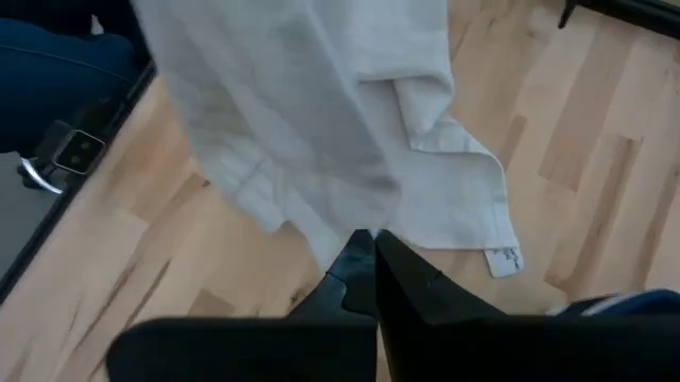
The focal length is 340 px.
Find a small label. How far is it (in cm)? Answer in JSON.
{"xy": [504, 259], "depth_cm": 35.6}
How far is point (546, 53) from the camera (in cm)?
40.1
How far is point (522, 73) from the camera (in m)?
0.398
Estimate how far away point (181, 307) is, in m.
0.375
